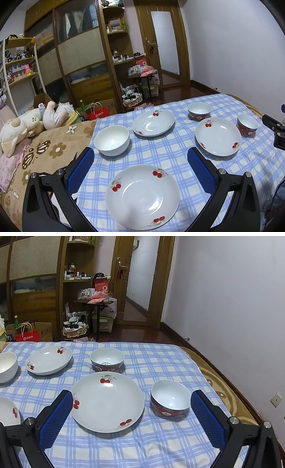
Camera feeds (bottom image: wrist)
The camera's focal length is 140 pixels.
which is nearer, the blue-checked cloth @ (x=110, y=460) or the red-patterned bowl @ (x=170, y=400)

That would be the blue-checked cloth.

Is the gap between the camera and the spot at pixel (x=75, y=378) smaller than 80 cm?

yes

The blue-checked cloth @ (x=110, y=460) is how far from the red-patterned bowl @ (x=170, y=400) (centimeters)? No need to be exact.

That's roughly 23 cm.

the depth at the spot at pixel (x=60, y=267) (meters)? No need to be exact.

1.03 m or so.

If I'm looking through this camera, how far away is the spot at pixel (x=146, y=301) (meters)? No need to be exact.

It's roughly 2.23 m from the lens.

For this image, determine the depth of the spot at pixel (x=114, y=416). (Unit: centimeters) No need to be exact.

I'd say 30 cm.

